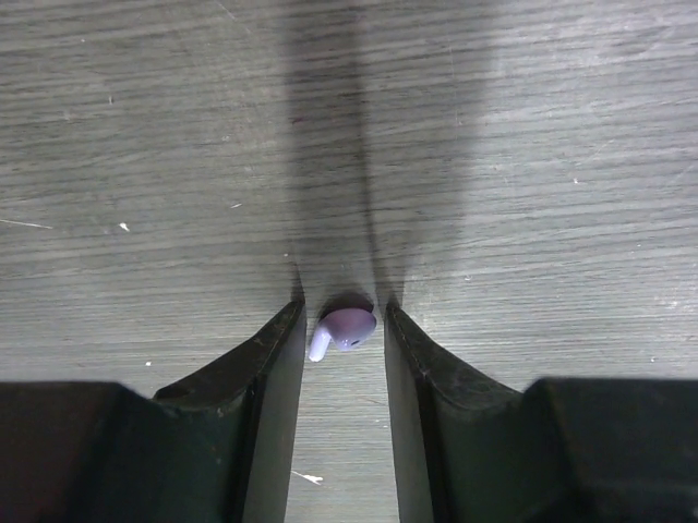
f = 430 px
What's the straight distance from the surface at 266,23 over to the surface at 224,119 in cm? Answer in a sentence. The distance from the surface at 266,23 to the surface at 224,119 is 2.5 cm.
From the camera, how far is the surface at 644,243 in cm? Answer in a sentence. The surface at 644,243 sits 12.4 cm from the camera.
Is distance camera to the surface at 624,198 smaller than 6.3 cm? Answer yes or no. no
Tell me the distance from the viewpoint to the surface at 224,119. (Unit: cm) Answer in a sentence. The distance from the camera to the surface at 224,119 is 10.4 cm.
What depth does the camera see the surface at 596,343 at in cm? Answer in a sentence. The camera is separated from the surface at 596,343 by 15.6 cm.
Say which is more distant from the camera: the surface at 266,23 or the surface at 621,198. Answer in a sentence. Ranking the surface at 266,23 and the surface at 621,198 by depth, the farther comes out as the surface at 621,198.
